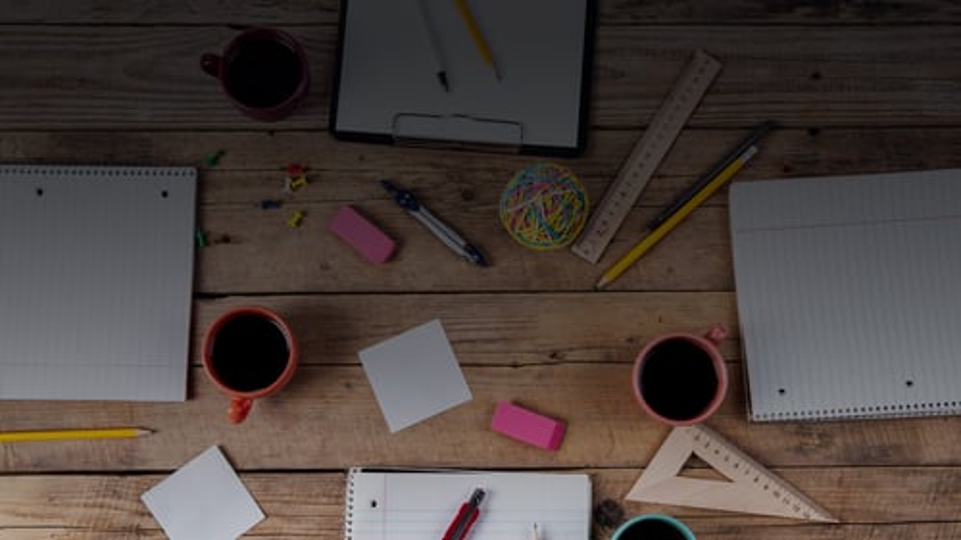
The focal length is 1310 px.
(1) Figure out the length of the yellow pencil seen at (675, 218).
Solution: around 188 mm
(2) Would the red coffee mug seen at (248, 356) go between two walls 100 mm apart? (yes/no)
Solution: yes
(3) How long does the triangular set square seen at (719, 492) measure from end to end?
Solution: around 166 mm
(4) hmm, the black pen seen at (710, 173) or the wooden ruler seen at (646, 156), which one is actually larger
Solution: the wooden ruler
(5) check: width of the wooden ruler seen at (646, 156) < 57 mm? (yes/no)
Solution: yes
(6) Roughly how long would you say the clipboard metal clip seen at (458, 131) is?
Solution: around 115 mm
